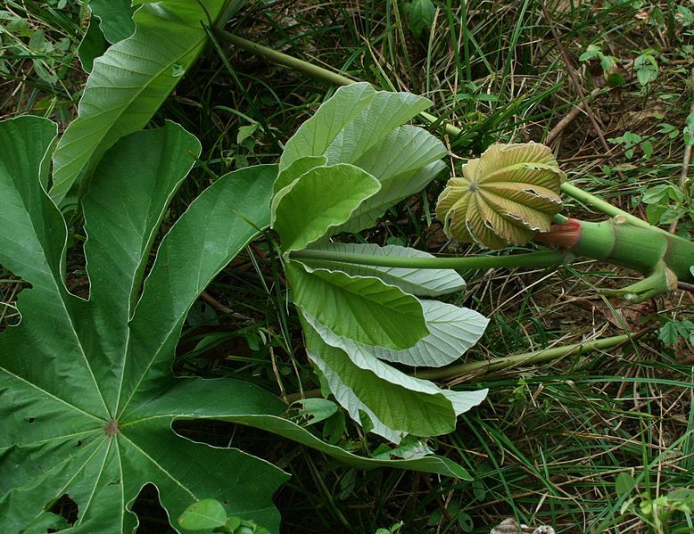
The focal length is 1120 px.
[request] how far is the young bronze-colored leaf at column 502, row 196 from the spot at pixel column 594, row 303 in real life
Report lengths in centimeters. Answer in JSON.
[reply] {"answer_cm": 24.9}
[request] What's the distance from my viewpoint to the spot at pixel column 193, row 336 (centimeters)? Answer in JSON.
[reply] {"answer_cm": 103.0}
[request] Please give distance of the spot at pixel column 193, row 336 from the spot at pixel column 183, row 243. Report lengths in centimeters. Answer in JSON.
[reply] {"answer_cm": 12.8}
[request] What is the distance between the camera and the young bronze-colored leaf at column 502, row 196 (centimeters)? Answer in JSON.
[reply] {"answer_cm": 86.3}
[request] Has the spot at pixel column 594, row 303 got more than 190 centimeters of space between it and the camera? Answer in JSON.
[reply] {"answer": false}
[request] From this vantage point, how far off is the spot at pixel column 183, row 243 (centimeters)? Answer in JSON.
[reply] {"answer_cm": 93.3}
[request] Distance of the spot at pixel column 207, row 28 from the lens (centimeters)? Answer in JSON.
[reply] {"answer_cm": 100.3}
